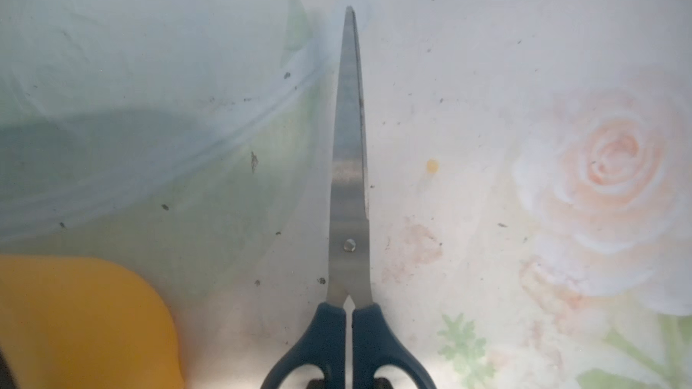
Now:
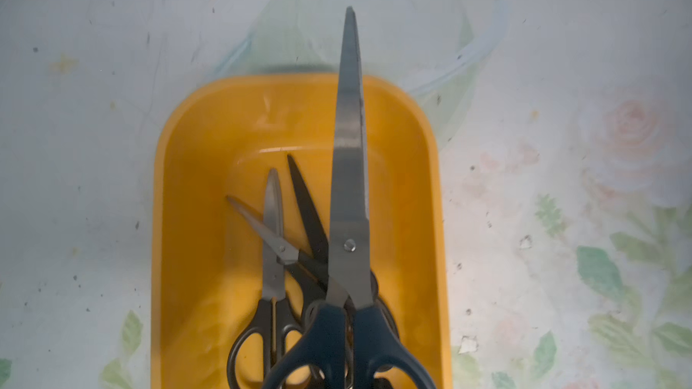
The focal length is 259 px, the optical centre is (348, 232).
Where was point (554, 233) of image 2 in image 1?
[475, 382]
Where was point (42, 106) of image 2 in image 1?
out of view
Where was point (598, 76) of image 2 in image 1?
[548, 80]
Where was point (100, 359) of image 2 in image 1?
out of view
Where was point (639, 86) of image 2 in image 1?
[627, 91]
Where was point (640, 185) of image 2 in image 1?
[632, 280]
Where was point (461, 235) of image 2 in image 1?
out of view
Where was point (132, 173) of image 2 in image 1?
out of view
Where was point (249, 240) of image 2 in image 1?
out of view
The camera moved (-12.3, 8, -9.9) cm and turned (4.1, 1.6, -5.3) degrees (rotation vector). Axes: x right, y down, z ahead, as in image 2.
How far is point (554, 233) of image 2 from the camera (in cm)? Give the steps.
Match in image 1: (475, 382)
Lens distortion: small, but non-square pixels can throw off triangulation
Depth ≈ 21.7 cm
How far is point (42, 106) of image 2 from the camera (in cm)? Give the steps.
Match in image 1: out of view, so can't triangulate
Depth ≈ 21.5 cm
